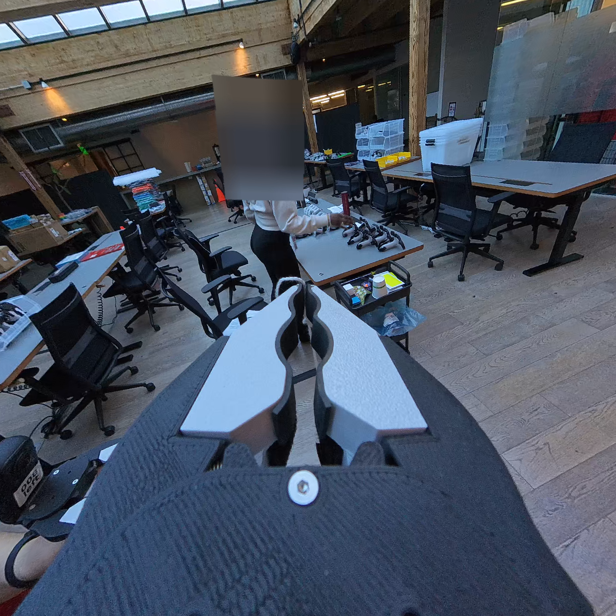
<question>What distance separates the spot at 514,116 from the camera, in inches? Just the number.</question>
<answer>153.8</answer>
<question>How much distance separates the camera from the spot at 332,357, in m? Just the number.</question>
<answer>0.086</answer>
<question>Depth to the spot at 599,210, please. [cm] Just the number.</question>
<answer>302.0</answer>
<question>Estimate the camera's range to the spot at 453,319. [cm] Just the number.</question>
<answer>210.7</answer>
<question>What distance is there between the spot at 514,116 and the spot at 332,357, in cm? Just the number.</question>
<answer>572.6</answer>
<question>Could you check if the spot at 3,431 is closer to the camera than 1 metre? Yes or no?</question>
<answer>no</answer>
